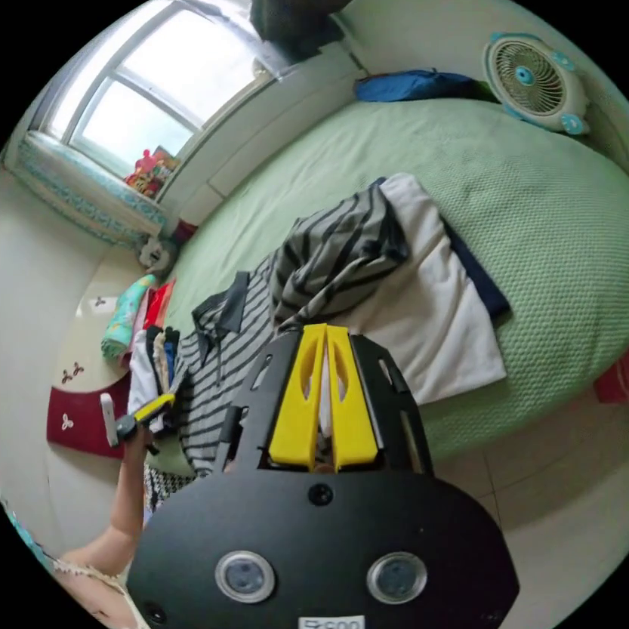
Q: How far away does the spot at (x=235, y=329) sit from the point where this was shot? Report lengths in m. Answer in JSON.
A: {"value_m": 0.454}
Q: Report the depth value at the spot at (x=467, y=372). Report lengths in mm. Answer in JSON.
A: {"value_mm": 165}
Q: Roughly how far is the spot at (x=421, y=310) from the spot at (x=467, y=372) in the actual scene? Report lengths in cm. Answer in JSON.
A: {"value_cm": 8.0}
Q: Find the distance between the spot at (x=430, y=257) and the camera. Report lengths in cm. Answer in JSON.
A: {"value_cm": 21.9}
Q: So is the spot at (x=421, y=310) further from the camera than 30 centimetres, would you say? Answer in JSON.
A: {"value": false}
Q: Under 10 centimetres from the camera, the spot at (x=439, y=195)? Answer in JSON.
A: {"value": false}
